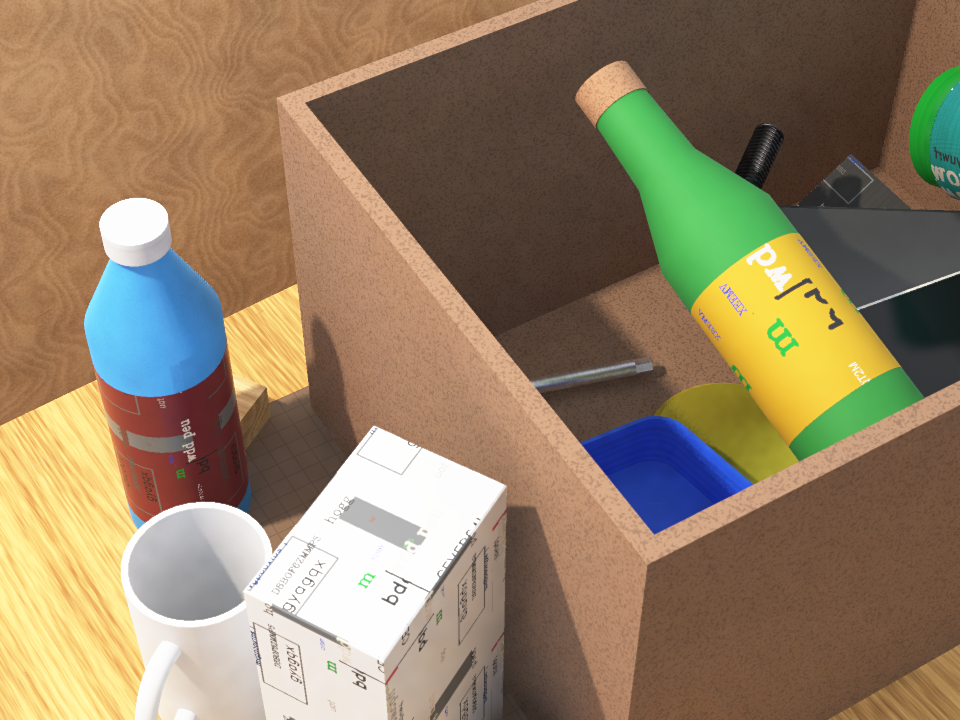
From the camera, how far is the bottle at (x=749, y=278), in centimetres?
Depth: 76.6 cm.

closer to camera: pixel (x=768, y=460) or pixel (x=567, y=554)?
Pixel (x=567, y=554) is closest.

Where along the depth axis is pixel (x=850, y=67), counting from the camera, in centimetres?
It's about 101.2 cm away.

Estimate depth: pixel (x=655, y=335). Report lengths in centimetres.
About 100.4 cm.

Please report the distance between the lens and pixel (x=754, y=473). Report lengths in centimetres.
Around 89.4 cm.

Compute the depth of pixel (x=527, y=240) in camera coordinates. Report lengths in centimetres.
Estimated at 96.0 cm.

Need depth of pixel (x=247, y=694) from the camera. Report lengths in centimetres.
It's roughly 81.1 cm from the lens.

